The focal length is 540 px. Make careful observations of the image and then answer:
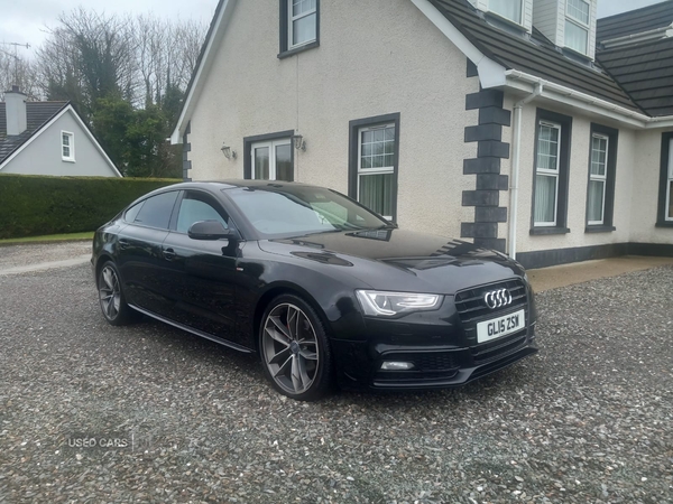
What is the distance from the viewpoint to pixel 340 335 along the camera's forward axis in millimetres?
3275

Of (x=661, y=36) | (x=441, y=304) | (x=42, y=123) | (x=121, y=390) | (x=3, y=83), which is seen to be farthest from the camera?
(x=3, y=83)

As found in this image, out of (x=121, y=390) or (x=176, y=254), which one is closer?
(x=121, y=390)

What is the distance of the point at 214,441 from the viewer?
302 cm

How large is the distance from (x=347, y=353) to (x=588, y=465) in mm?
1402

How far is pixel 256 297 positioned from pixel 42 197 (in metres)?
16.6

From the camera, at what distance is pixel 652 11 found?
1536 centimetres

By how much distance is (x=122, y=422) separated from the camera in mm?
3277

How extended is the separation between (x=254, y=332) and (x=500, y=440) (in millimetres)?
1798

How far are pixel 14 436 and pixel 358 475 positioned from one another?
2.02 meters

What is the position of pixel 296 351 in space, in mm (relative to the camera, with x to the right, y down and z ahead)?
(-264, 658, 3594)

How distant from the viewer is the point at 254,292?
150 inches

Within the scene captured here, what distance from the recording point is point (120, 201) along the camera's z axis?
67.9 feet

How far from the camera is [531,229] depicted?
8.74 m

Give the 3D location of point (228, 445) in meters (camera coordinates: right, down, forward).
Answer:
(-0.59, 1.06, 2.97)

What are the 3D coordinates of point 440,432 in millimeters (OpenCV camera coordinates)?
(598, 1044, 3125)

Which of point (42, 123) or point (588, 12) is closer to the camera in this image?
point (588, 12)

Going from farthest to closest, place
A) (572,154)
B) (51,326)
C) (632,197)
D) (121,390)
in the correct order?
(632,197), (572,154), (51,326), (121,390)

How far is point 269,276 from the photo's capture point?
12.2ft

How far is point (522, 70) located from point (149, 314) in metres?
6.23

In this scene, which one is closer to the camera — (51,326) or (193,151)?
(51,326)

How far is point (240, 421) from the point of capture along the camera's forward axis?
3.28 metres

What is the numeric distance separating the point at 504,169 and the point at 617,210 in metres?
4.53
